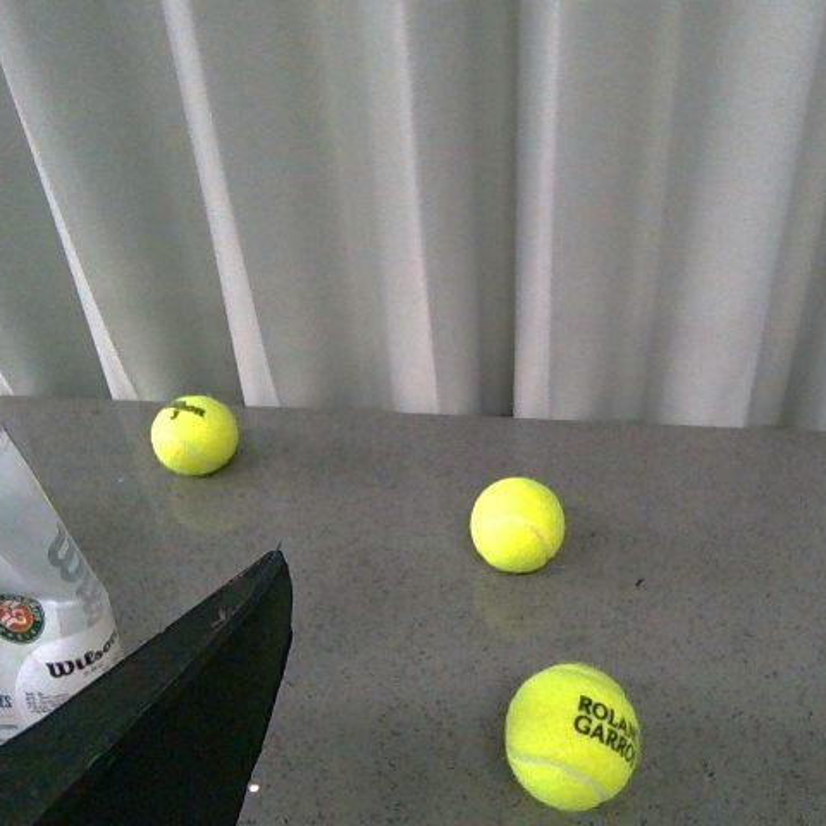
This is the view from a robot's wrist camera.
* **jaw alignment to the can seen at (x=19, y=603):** Left by 0.208 m and down by 0.133 m.
